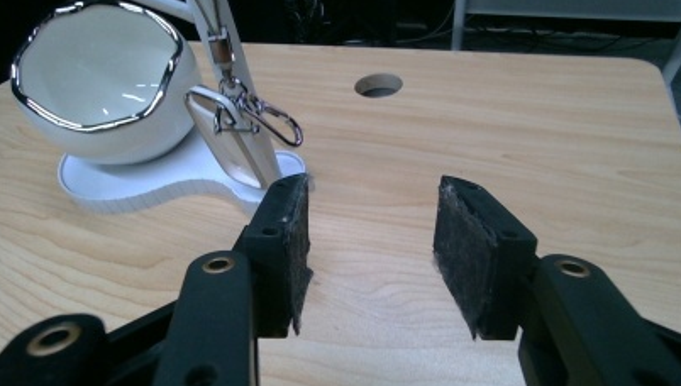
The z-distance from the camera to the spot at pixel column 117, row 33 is 12 inches.
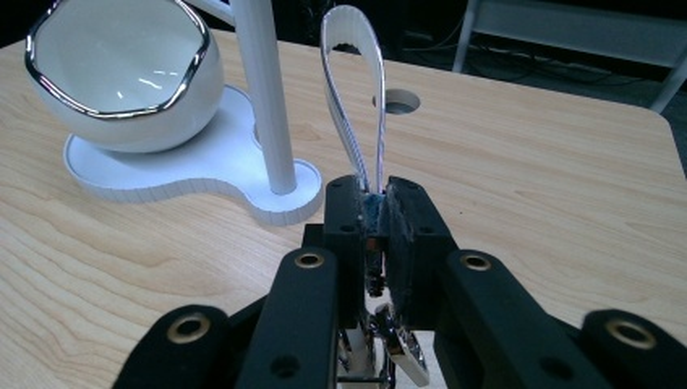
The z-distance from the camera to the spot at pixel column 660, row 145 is 12 inches.
